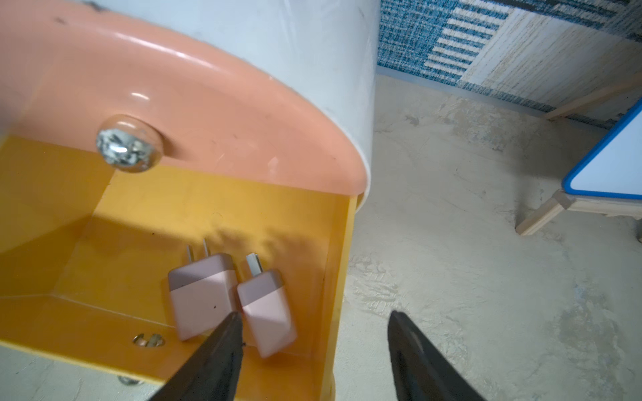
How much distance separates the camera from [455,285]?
0.970 feet

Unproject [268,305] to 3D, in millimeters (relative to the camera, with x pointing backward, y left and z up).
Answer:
(-171, 37, -75)

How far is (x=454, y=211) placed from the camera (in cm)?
32.5

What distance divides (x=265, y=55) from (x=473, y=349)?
362 millimetres

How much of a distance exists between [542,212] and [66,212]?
499 mm

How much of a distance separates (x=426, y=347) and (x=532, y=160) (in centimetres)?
42.9

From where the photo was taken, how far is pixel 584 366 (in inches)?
10.92

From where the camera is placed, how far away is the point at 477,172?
0.345 metres

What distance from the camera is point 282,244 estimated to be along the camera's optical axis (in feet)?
0.706

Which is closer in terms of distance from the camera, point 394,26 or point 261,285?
point 261,285

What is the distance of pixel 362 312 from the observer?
11.04 inches

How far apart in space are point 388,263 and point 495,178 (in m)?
0.212

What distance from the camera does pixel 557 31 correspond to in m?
0.310

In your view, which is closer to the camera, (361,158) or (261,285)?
(361,158)

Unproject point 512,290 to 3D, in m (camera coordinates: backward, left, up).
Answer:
(-0.298, -0.259, -0.113)

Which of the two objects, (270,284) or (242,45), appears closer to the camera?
(242,45)

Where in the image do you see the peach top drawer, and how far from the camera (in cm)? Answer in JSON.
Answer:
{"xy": [208, 114], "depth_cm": 8.5}

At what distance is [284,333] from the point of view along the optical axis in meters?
0.167
